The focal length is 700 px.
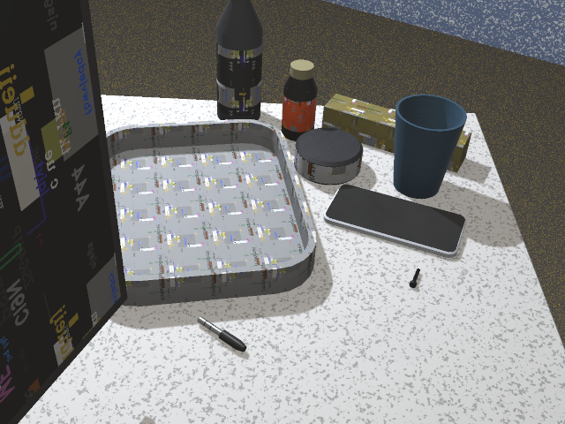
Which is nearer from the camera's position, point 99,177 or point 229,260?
point 99,177

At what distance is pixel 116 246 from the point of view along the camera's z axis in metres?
0.560

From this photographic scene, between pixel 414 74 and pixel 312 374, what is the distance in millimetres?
2412

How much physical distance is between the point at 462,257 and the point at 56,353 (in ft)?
1.471

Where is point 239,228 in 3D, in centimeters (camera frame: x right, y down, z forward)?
(-4.8, 1.8, 79.1)

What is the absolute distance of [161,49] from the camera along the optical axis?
2954 mm

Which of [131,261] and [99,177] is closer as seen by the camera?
[99,177]

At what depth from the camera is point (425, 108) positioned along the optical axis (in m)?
0.849

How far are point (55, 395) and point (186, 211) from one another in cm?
27.0

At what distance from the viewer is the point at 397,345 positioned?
0.672 metres

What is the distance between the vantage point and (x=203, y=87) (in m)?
2.721

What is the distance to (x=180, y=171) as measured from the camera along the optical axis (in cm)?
87.0

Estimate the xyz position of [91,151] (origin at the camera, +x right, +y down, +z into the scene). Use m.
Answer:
(-0.132, -0.042, 0.487)

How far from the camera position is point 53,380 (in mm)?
531

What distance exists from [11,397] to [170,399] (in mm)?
159

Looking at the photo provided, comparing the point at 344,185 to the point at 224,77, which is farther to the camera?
the point at 224,77

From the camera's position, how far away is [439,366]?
0.656m
